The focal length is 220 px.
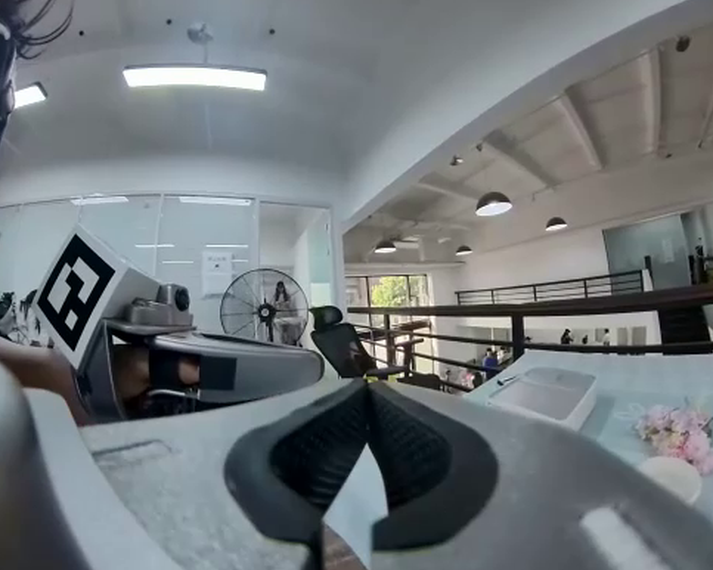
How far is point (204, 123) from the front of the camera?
85.83 inches

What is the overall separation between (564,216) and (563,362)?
19.714 ft

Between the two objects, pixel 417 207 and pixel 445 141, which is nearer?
pixel 445 141

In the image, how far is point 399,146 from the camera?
1.948 meters

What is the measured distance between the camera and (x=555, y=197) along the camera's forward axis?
4306 millimetres

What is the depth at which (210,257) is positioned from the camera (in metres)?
2.333

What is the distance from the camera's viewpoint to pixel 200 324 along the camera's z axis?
7.248ft

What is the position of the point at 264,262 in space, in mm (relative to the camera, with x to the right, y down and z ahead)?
(-1226, -297, 2846)

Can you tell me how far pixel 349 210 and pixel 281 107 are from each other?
172.0 cm

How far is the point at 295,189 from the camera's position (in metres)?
2.808

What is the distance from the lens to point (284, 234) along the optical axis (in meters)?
2.986

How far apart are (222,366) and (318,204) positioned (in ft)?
10.107

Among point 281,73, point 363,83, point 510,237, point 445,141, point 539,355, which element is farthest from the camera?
point 510,237

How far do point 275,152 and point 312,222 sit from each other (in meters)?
1.126

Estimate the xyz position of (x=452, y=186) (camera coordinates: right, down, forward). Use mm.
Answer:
(2281, -2322, 4718)

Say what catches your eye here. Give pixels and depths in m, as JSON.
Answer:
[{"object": "box", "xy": [551, 397], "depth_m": 0.392}]

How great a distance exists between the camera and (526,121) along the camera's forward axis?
110.39 inches
